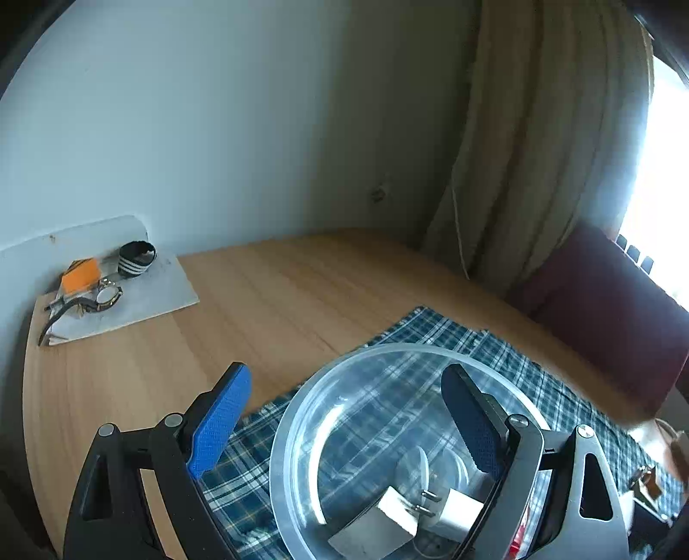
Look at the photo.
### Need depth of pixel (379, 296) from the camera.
14.5 in.

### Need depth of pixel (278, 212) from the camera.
17.7 in.

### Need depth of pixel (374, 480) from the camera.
5.8 in.

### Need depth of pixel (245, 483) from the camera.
5.0 in.

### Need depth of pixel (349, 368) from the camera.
7.8 in.

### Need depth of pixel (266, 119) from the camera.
13.3 in.

